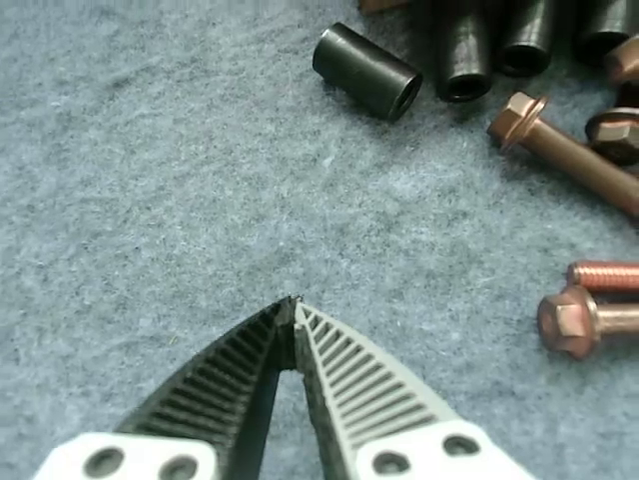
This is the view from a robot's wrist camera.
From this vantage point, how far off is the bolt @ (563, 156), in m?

0.136m

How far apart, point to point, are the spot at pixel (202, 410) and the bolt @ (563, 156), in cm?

12.2cm

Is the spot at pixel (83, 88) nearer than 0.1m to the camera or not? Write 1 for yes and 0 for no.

0

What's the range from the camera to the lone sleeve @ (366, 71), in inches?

5.7in

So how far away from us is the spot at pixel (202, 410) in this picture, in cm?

8.7cm

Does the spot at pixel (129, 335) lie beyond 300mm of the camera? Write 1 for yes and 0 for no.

0

